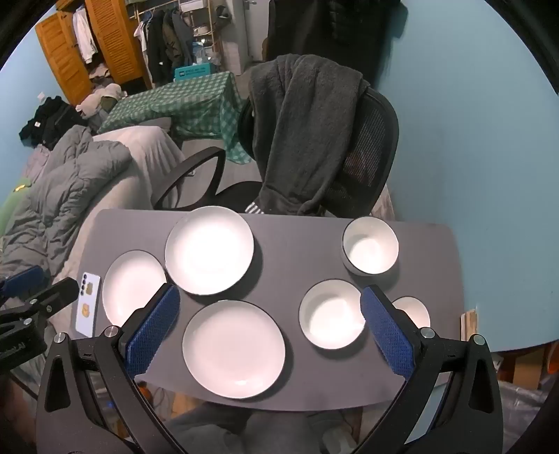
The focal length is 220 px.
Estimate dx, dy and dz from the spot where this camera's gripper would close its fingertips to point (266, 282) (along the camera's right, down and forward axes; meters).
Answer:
(-0.010, 0.059, 0.238)

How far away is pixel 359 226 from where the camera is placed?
1.188ft

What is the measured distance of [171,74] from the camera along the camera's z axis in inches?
56.14

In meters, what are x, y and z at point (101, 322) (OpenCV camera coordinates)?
(-0.364, 0.204, 0.320)

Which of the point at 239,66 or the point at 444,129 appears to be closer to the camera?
the point at 444,129

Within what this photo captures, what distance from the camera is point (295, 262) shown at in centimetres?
38.1

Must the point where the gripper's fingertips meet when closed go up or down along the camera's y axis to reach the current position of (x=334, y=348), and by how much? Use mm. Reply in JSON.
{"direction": "down", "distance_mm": 139}

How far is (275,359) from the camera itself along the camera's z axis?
29.5cm

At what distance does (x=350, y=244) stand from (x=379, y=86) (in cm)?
80.8

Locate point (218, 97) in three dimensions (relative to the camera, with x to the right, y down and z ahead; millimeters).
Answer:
(-339, -835, 1179)

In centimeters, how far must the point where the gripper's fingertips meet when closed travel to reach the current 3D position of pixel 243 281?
25.0

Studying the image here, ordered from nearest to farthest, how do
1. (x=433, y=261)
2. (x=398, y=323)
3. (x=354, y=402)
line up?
(x=398, y=323) < (x=354, y=402) < (x=433, y=261)

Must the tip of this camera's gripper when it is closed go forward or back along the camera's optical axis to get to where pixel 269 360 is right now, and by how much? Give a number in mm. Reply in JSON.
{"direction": "forward", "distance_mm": 171}

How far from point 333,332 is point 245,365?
15.6 centimetres

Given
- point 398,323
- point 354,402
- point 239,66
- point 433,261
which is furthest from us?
point 239,66

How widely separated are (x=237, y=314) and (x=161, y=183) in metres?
0.428

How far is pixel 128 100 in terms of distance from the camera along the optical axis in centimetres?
129.7

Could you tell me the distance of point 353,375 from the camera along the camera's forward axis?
28.7 centimetres

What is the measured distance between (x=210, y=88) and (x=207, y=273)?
4.513 feet

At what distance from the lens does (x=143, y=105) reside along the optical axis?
1218 millimetres

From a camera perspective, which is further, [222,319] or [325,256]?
[325,256]

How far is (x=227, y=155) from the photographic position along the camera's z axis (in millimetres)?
1358

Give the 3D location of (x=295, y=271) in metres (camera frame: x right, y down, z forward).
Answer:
(0.041, 0.079, 0.374)

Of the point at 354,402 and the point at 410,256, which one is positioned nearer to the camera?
the point at 354,402

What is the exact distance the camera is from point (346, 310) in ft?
1.085

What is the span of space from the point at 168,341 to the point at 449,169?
74.3 cm
